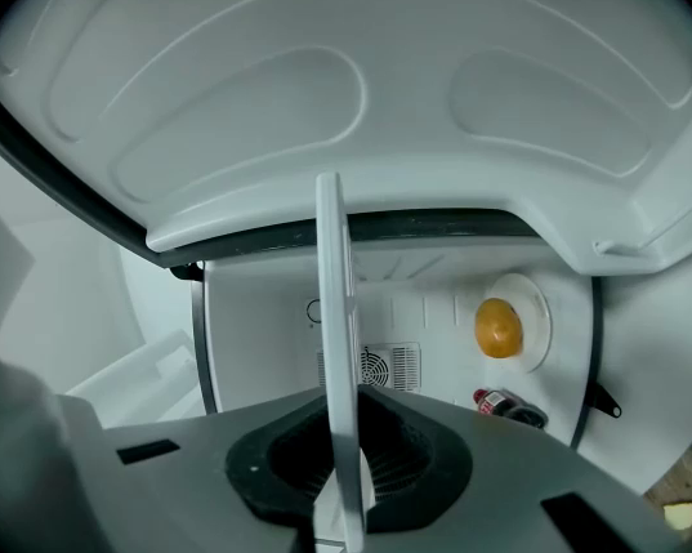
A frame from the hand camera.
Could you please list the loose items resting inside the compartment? There is a rounded orange-yellow fruit-like item on a round white dish, and a small dark bottle with a red cap.
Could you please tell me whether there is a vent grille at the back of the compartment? Yes, there is.
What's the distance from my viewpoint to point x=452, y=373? 29.3 cm
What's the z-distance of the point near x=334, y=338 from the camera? 7.2 cm
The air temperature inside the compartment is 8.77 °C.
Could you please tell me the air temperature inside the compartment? The air temperature inside the compartment is 8.77 °C.
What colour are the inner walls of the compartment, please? The inner walls of the compartment are white.
